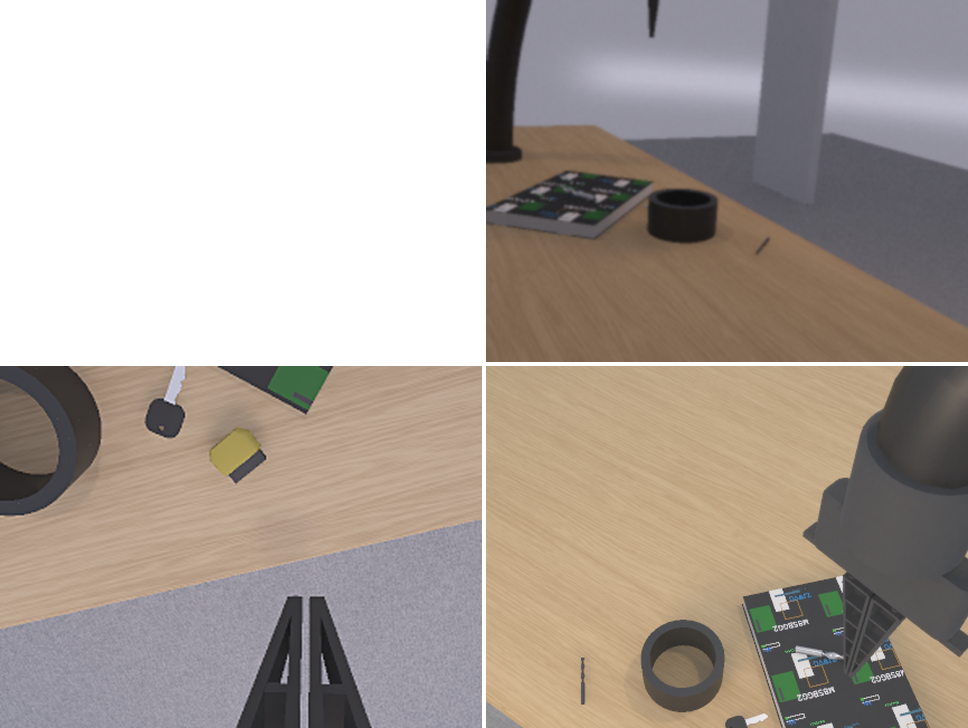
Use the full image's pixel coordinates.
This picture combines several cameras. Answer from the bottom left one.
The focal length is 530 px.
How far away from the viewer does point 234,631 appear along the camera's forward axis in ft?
4.755

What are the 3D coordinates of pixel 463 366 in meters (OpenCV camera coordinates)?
(0.145, -0.118, 0.328)

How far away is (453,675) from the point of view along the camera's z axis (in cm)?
147.5

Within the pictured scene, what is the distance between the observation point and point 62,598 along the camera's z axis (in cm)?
43.3

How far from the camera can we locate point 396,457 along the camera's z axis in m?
0.360

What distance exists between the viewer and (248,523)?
39.1 cm

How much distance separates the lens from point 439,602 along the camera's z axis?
1.366 metres

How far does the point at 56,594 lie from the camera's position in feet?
1.413

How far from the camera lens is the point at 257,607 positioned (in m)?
1.408

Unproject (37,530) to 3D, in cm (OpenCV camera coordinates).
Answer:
(-14.7, -1.3, 40.6)

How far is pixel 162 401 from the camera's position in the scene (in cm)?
35.0
